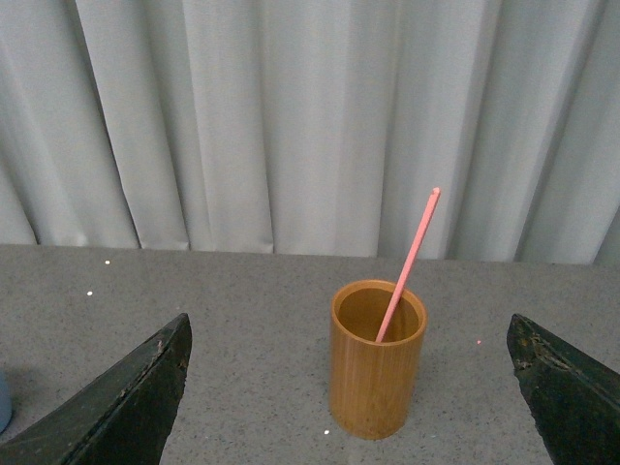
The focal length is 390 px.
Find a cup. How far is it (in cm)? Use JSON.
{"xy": [373, 373], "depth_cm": 31.3}
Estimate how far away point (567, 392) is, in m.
0.079
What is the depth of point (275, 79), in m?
0.519
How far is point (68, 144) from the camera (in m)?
0.552
